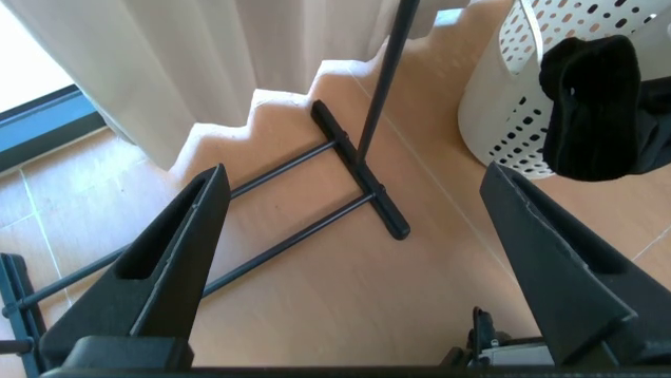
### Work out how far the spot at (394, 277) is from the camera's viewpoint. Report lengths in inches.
Approx. 30.5 inches

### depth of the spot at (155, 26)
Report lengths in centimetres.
Approx. 55.4 centimetres

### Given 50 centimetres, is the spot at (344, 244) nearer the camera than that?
No

